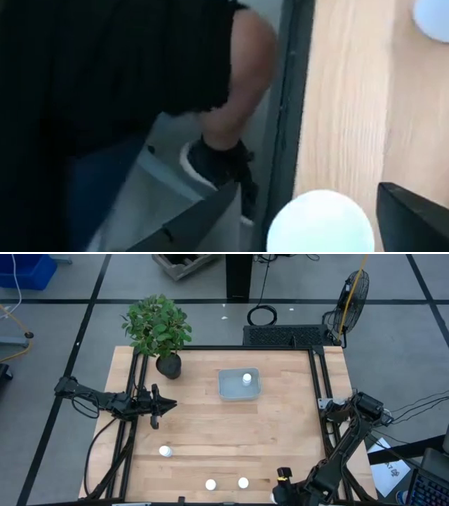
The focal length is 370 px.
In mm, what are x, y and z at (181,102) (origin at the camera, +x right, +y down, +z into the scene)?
(-56, -32, 505)

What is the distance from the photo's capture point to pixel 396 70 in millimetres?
187

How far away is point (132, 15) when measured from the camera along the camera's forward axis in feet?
1.587

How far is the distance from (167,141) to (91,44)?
0.458m

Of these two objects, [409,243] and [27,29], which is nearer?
[409,243]

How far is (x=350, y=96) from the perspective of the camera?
0.192m

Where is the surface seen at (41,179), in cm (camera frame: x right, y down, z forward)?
(-22.8, 6.9, 49.0)

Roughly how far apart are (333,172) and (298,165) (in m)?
0.019

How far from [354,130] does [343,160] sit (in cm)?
1.7

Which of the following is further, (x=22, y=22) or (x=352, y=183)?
(x=22, y=22)

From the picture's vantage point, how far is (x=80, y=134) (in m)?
0.521

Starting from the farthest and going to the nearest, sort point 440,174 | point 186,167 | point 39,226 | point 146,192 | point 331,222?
point 146,192 > point 186,167 > point 39,226 > point 440,174 > point 331,222

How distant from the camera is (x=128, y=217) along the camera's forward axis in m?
0.998

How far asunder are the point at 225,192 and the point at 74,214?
0.497 m

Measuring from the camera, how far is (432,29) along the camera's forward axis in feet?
0.584

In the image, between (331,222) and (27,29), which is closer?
(331,222)

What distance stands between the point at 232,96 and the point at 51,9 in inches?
10.03

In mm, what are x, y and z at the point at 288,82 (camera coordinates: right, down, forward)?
(36, -24, 204)

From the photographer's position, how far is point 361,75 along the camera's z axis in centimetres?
19.3

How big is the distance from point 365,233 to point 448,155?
0.094 m

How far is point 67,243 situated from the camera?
1.718 feet

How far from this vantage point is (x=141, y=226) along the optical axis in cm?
98.1

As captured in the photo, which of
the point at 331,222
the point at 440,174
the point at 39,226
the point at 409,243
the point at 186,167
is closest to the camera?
the point at 409,243
